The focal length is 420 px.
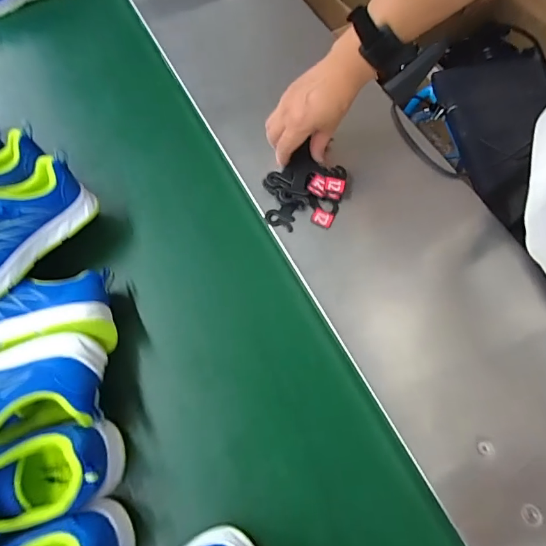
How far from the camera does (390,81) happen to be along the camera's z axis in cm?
41.2

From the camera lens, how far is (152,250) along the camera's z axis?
0.505 metres

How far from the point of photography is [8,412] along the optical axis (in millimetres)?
355

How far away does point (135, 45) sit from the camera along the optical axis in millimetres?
638

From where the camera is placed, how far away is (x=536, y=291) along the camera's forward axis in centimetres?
48.6

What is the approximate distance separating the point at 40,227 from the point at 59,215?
0.021m

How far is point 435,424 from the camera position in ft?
1.844

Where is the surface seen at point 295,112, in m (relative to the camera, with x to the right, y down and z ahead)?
(0.024, -0.173, 0.429)

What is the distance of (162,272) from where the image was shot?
50.1 cm

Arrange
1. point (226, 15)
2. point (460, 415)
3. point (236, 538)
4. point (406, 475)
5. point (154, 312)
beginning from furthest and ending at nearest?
1. point (226, 15)
2. point (460, 415)
3. point (154, 312)
4. point (406, 475)
5. point (236, 538)

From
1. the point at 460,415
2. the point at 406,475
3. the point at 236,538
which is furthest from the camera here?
the point at 460,415

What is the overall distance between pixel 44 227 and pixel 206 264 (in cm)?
17.6

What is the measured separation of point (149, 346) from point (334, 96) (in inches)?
13.11

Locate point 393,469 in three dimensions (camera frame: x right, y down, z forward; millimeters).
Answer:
(118, 188, 434)

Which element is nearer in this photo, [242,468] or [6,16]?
[242,468]

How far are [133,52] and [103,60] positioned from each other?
48 millimetres

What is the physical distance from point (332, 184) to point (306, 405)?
247 mm

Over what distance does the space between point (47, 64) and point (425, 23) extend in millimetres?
548

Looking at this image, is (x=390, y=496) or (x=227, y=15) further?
(x=227, y=15)

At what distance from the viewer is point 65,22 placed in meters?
0.663

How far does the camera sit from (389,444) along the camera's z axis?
444 millimetres

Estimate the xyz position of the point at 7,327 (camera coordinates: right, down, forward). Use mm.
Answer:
(-241, 46, 394)

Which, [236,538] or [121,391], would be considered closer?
[236,538]
